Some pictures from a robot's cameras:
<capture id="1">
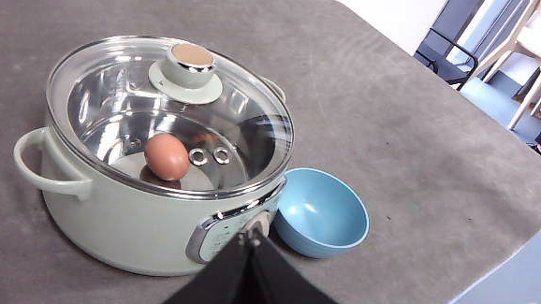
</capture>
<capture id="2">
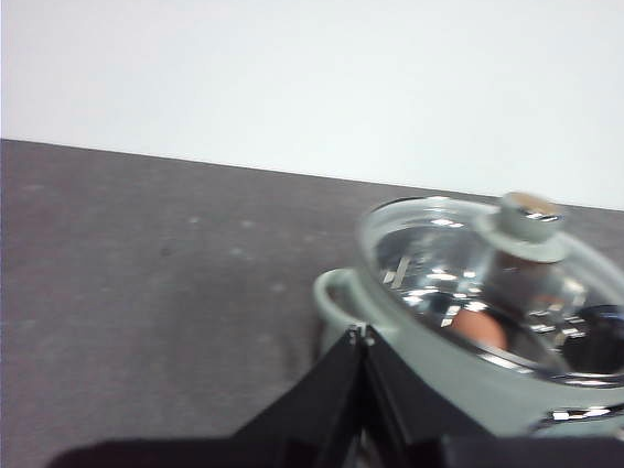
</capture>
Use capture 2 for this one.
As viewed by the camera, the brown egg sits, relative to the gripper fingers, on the right.
